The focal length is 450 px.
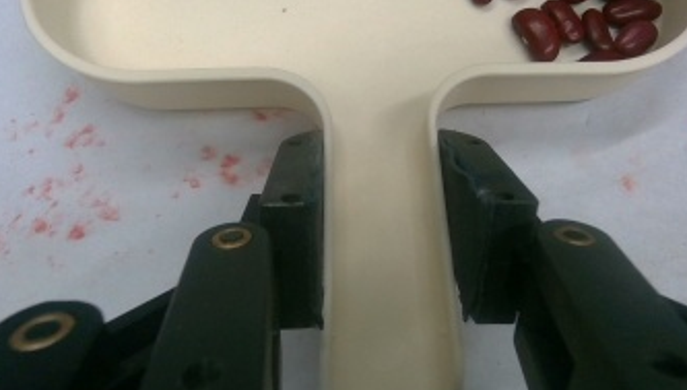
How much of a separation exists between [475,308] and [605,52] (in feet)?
0.27

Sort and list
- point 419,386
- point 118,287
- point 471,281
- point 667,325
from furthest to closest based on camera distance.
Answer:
point 118,287, point 419,386, point 471,281, point 667,325

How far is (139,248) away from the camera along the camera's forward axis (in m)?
0.12

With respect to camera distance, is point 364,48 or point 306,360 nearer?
point 306,360

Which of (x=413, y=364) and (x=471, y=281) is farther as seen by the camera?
(x=413, y=364)

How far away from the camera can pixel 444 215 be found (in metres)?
0.09

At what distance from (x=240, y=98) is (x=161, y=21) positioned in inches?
1.67

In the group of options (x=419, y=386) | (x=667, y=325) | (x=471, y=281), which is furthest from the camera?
(x=419, y=386)

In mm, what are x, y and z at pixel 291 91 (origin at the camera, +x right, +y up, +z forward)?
(-11, 23, 101)

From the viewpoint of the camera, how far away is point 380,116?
11.4 cm

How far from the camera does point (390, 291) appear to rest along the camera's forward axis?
99 mm

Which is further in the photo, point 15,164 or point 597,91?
point 15,164

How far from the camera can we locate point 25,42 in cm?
13.9

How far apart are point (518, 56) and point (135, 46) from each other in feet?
0.34

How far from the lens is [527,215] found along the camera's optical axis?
2.54 inches

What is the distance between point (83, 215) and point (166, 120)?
3.4 centimetres

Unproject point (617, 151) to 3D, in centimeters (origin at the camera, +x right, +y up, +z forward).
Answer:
(7.5, 1.2, 12.0)

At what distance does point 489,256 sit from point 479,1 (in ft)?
0.28

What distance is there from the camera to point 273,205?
65 mm

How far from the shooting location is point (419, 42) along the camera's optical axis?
12.2 cm

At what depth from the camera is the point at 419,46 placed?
0.399ft

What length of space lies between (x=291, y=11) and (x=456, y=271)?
89 millimetres

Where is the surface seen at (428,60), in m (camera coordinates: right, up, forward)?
(0.023, 0.036, 0.120)
